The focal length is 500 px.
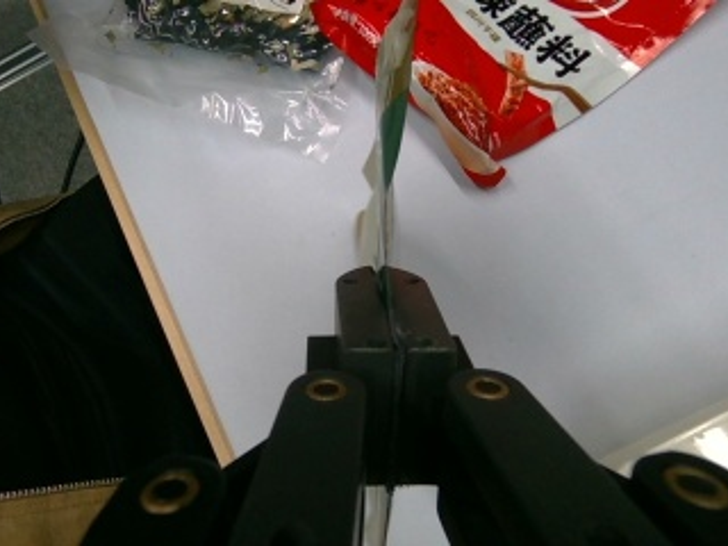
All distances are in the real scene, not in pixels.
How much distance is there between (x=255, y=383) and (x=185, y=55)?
20.6 cm

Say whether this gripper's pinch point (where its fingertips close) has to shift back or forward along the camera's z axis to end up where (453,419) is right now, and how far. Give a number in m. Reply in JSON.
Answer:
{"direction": "back", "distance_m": 0.041}

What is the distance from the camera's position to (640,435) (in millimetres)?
237

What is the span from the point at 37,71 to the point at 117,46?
3.601 feet

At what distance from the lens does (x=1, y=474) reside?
283 mm

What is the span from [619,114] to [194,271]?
0.826 ft

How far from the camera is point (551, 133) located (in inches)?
10.87

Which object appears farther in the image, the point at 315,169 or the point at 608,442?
the point at 315,169

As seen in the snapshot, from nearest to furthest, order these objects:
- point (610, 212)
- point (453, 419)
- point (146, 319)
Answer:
point (453, 419) < point (610, 212) < point (146, 319)

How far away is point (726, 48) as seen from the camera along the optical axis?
0.279m

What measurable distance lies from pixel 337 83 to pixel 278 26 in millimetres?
53

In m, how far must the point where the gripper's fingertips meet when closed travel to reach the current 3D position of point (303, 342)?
0.158

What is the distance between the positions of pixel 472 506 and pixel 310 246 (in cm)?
21.7

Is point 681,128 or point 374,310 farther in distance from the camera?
point 681,128

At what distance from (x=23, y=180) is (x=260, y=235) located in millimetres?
1089

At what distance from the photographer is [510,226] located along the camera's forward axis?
0.877 ft

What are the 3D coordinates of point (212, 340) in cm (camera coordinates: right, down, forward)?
(-8.4, 3.7, 26.9)

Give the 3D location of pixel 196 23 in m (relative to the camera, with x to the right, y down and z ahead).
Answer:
(-0.105, -0.157, 0.303)

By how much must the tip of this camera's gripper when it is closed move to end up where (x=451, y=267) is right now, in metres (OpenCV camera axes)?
(0.044, -0.012, 0.153)

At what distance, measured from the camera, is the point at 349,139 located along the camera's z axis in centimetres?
28.9

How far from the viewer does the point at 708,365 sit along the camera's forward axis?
0.242m

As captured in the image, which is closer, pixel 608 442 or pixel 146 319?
pixel 608 442

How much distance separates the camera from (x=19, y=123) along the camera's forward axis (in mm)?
1112

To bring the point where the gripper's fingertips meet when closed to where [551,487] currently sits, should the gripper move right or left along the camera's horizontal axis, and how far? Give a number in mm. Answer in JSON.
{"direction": "right", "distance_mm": 18}

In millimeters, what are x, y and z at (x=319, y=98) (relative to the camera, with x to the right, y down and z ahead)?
(-26, -101, 286)

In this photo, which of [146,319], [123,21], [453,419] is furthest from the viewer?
[146,319]

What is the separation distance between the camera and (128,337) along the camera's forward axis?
361 mm
